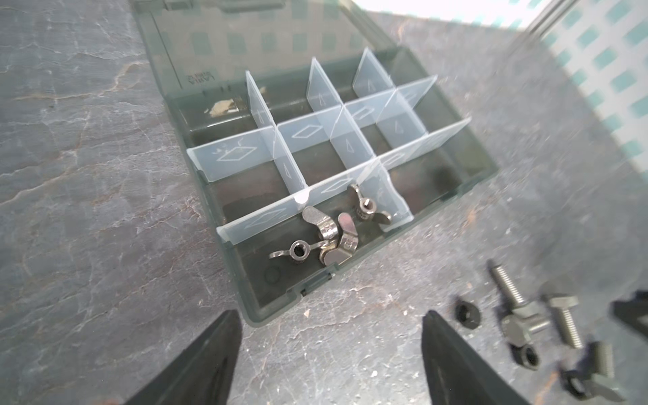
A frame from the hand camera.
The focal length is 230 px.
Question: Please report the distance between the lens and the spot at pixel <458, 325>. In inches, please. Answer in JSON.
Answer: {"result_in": 9.1}

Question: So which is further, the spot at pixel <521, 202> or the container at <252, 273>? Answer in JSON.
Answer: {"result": "spot at pixel <521, 202>"}

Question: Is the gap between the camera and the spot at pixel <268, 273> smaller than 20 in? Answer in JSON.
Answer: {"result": true}

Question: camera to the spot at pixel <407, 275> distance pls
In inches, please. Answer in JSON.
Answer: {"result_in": 9.4}

